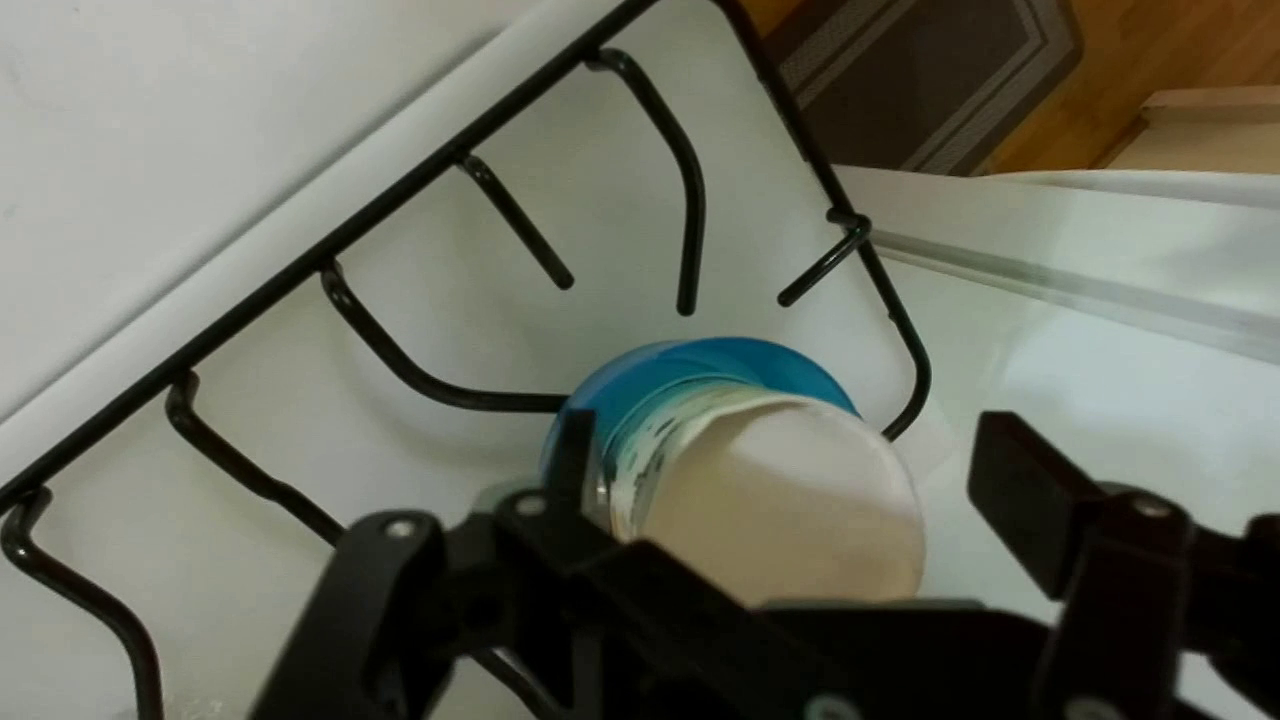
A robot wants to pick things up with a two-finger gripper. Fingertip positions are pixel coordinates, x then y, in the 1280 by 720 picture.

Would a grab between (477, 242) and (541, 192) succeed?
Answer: Yes

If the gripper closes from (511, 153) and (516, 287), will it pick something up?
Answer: No

